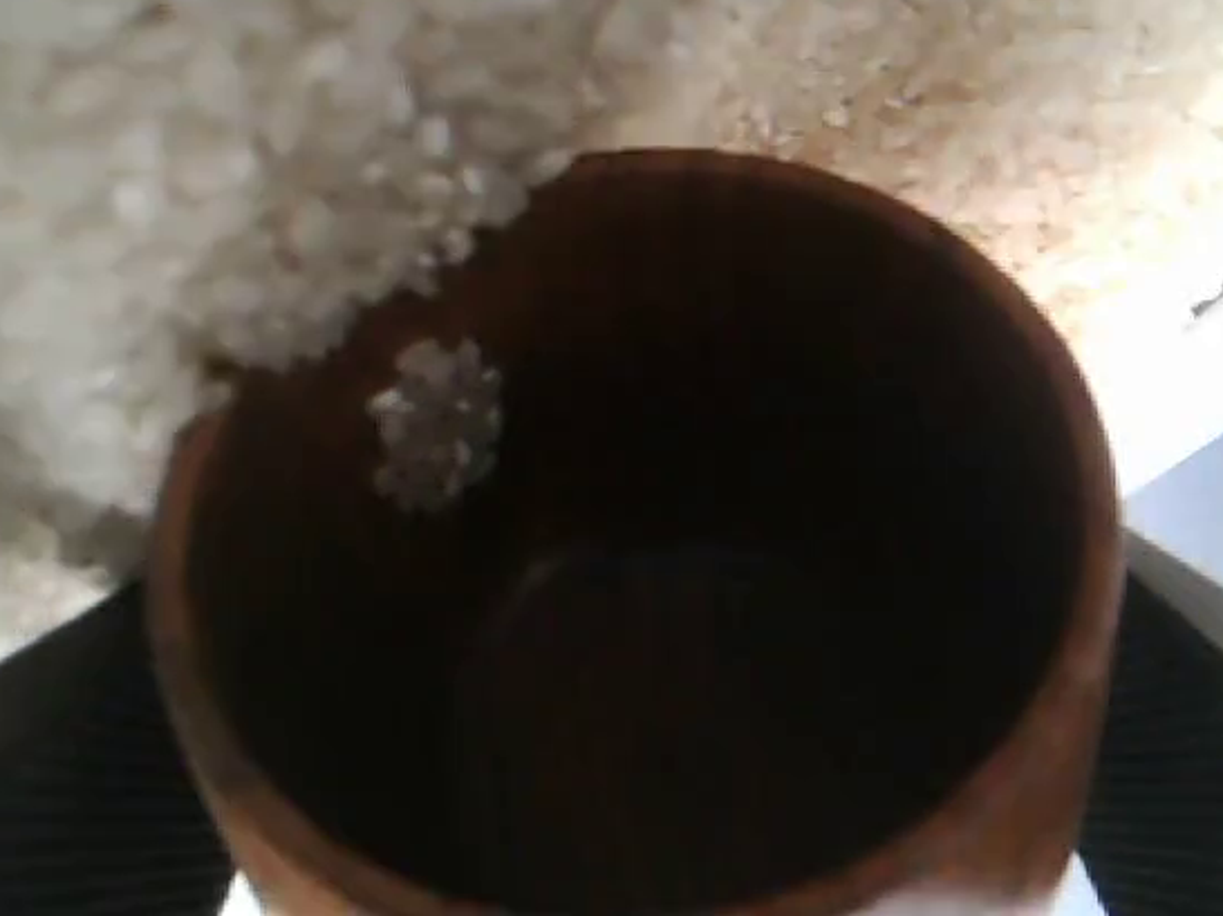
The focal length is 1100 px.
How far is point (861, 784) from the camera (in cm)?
12.2
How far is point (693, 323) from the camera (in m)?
0.114
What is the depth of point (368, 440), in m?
0.110
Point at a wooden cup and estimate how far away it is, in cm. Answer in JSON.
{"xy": [666, 558], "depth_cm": 13.6}
